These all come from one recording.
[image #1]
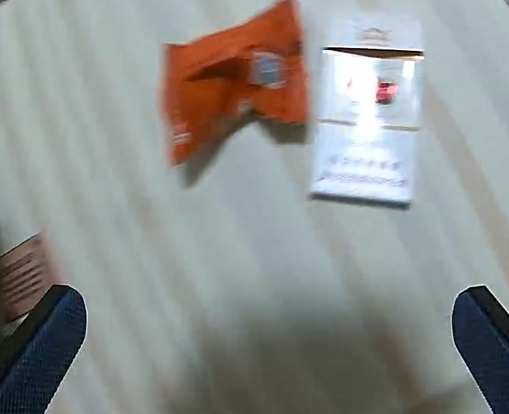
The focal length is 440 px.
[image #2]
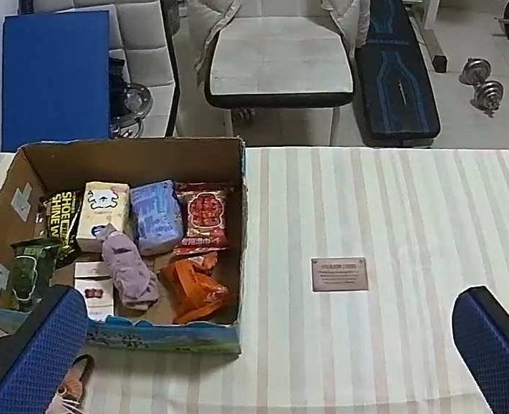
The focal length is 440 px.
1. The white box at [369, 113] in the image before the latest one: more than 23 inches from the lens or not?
Nope
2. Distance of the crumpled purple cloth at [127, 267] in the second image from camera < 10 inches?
Nope
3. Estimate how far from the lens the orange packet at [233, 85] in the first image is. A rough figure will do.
9 inches
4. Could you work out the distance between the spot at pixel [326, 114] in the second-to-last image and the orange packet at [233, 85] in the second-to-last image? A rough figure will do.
2 inches
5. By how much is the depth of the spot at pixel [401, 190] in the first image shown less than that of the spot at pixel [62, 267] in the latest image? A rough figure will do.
14 inches
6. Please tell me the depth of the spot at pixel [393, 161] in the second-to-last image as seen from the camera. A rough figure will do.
9 inches
